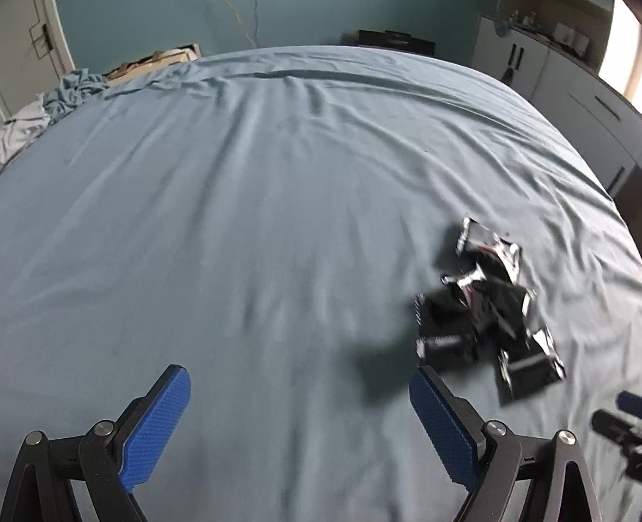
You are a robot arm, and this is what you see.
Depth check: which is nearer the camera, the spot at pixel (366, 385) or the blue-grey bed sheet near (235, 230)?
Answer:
The spot at pixel (366, 385) is in front.
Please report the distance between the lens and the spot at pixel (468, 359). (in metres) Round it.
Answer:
The depth is 0.18 metres.
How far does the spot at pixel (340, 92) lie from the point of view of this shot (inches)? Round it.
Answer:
Estimated at 16 inches.
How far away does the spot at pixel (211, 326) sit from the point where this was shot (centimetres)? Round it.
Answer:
Close to 19 centimetres.
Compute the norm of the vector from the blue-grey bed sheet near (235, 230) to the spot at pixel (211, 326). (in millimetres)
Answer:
Around 90 millimetres.
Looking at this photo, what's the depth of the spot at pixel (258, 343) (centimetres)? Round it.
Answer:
19 centimetres or so.
